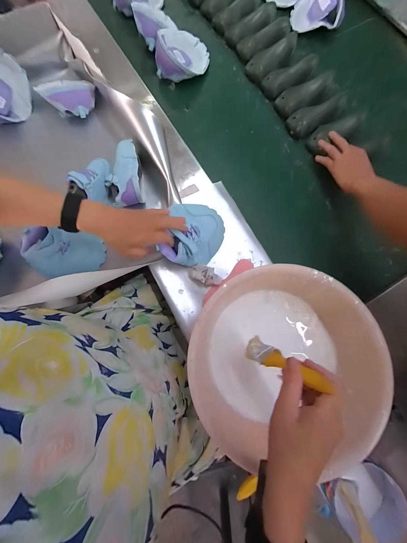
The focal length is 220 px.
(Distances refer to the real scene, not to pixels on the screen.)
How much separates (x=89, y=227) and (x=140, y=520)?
363mm

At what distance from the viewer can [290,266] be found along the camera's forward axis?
36.9cm

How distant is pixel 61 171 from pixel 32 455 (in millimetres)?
735

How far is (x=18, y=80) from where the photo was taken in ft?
1.813

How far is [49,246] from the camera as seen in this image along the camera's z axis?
0.447 metres

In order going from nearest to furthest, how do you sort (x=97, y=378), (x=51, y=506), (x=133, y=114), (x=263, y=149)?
1. (x=51, y=506)
2. (x=97, y=378)
3. (x=133, y=114)
4. (x=263, y=149)

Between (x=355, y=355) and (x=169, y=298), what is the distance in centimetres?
36.4

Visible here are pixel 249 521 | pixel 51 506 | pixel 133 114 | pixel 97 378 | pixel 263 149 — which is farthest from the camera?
pixel 263 149

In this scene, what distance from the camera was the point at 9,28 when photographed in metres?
0.513

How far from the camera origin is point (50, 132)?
2.015 ft

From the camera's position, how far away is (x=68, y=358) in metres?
0.223

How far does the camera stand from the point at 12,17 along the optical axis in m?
0.505

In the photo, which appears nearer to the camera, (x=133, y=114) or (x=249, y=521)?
(x=249, y=521)

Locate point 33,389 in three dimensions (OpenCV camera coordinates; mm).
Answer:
(-137, 94, 181)

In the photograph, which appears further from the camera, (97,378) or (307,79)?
(307,79)

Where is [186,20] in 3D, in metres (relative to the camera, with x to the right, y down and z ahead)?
(-0.057, -0.859, 0.705)

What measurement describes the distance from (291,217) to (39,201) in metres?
0.551

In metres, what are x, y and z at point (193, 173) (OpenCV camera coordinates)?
(-0.025, -0.251, 0.543)

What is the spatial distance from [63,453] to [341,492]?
0.434 meters

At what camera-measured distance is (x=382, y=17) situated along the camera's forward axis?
0.659 meters

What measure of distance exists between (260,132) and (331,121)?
195mm

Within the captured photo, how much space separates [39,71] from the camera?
0.573 meters

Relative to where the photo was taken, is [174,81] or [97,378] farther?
[174,81]
